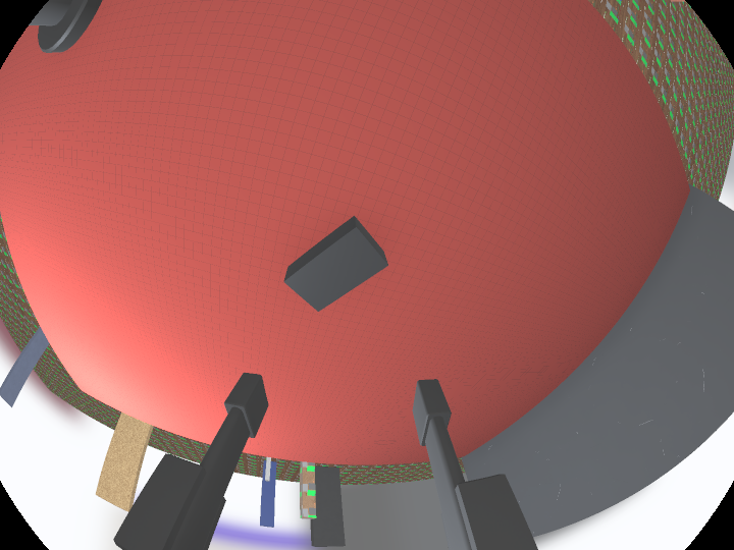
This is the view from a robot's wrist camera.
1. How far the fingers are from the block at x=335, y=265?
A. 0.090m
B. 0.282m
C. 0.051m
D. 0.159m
A
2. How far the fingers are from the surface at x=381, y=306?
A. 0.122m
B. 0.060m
A
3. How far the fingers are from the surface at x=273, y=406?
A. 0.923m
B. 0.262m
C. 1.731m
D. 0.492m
B
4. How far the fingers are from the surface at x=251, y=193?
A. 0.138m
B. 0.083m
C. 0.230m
A
